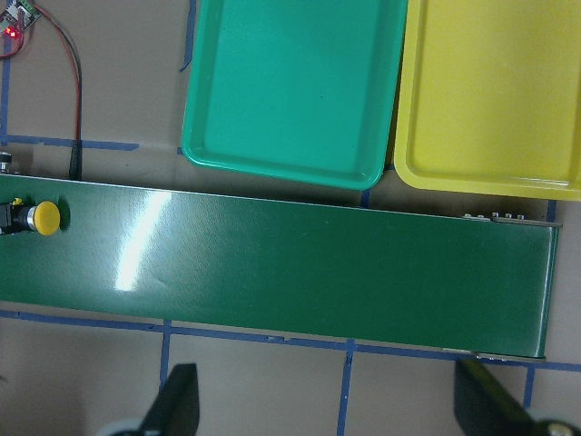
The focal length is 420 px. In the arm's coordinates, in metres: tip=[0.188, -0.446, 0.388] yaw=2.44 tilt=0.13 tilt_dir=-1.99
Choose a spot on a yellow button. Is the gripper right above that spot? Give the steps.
Yellow button: pixel (47, 215)
Going straight down, the gripper lands at: (314, 272)
Gap right in the image ≈ -0.303 m
Gap up in the image ≈ 0.072 m
Image right, in the arm's axes = (cos(yaw), sin(yaw)) = (cos(2.44), sin(2.44)) = (-0.764, 0.645)
Image up, in the arm's axes = (-sin(yaw), cos(yaw)) = (-0.645, -0.764)
Move = gap right × image right + gap up × image up = -0.303 × (-0.764, 0.645) + 0.072 × (-0.645, -0.764) = (0.185, -0.250) m
Target = tip + move = (0.188, -0.446) + (0.185, -0.250) = (0.373, -0.696) m
Distance to move = √(0.185² + (-0.250)²) = 0.311 m
Lined up (within 0.02 m)? 0.311 ≥ 0.02, so no
